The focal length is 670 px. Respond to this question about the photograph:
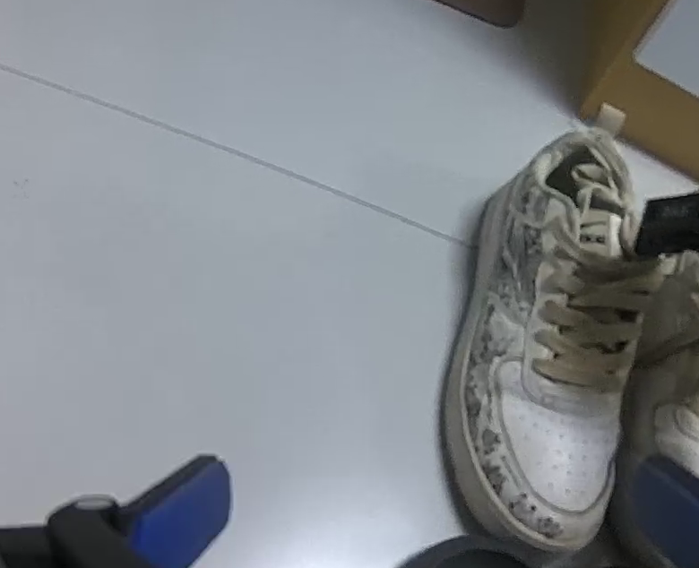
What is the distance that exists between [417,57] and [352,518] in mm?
437

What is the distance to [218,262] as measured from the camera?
1.432 feet

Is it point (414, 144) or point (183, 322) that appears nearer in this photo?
point (183, 322)

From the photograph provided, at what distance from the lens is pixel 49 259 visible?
16.00 inches

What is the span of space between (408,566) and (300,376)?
133mm

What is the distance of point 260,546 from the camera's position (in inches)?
13.55

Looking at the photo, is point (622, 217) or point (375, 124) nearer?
point (622, 217)

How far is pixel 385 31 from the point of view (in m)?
0.626

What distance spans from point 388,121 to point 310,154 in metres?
0.085

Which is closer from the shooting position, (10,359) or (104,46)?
(10,359)

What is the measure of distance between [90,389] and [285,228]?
176 millimetres

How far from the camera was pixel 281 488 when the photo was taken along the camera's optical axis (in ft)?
1.200

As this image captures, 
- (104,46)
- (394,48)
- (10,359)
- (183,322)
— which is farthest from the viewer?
(394,48)

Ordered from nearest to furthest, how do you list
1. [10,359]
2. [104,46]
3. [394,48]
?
[10,359] → [104,46] → [394,48]

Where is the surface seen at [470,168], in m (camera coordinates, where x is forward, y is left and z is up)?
(0.547, -0.100, 0.097)

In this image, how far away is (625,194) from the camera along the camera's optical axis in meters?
0.420

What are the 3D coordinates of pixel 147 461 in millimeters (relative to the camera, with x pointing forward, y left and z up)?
(355, 116, -99)

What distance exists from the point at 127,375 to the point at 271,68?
0.994 ft

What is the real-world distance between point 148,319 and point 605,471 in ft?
0.955

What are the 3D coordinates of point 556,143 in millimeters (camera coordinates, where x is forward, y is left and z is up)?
(440, -142, 99)

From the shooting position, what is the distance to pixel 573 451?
35.1 cm

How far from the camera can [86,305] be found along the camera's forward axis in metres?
0.396

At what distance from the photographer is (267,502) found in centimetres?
36.0
